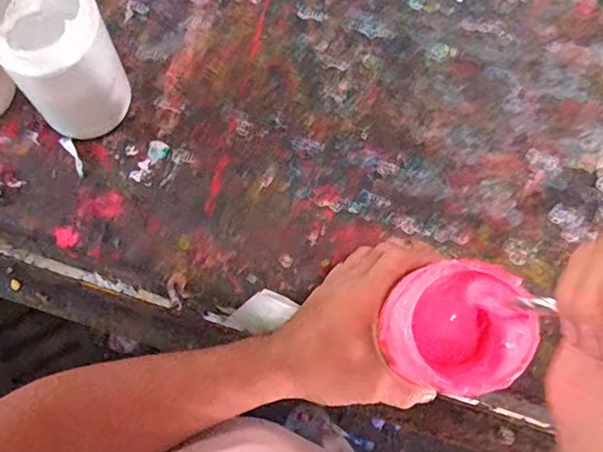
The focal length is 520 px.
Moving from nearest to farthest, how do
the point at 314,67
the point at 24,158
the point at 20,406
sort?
1. the point at 20,406
2. the point at 24,158
3. the point at 314,67

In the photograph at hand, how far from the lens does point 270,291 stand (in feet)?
1.694

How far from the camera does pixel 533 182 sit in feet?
1.869

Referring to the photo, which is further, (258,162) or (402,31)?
(402,31)

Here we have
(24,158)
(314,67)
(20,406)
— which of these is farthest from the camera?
(314,67)

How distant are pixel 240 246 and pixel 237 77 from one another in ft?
0.610

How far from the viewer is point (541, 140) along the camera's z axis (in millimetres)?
586

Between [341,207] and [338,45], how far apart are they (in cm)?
18.5

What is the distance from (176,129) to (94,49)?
0.431 feet

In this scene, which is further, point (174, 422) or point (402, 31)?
point (402, 31)

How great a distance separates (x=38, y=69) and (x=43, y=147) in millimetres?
144

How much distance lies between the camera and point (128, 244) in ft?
1.689

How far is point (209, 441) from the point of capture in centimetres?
40.4

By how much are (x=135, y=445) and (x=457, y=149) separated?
0.426 metres

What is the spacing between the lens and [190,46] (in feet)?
1.884

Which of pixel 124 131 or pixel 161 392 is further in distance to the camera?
pixel 124 131

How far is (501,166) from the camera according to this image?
57.1 centimetres

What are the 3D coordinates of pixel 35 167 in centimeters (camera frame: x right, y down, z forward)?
(-27.9, -6.0, 52.1)

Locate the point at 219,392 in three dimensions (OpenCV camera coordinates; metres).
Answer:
(-0.063, 0.127, 0.380)

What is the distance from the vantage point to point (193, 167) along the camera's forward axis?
1.767 feet

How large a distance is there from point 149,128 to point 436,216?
31.2cm

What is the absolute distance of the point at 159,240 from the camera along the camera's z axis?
1.697 feet

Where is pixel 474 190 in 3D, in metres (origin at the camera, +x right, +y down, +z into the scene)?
(0.174, -0.034, 0.560)
